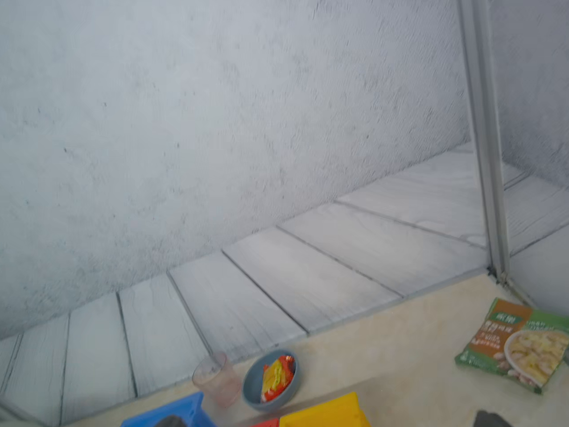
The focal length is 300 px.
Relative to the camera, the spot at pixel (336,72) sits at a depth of 48.5 centimeters.
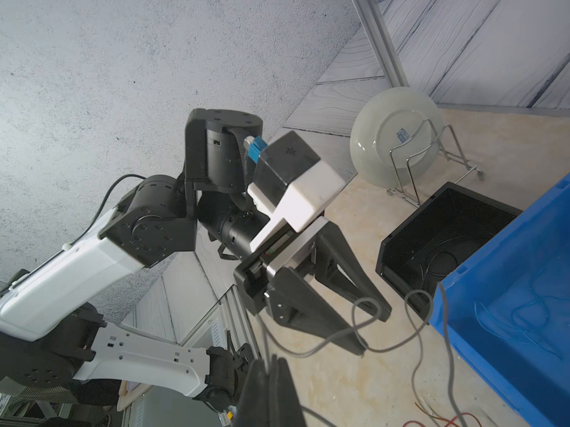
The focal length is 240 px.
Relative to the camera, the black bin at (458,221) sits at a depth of 43.4 centimeters.
